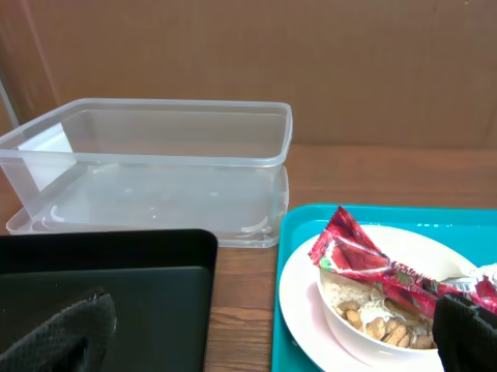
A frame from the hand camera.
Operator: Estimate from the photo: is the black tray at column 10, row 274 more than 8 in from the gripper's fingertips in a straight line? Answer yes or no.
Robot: Yes.
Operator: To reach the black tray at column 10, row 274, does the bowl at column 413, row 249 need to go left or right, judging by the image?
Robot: left
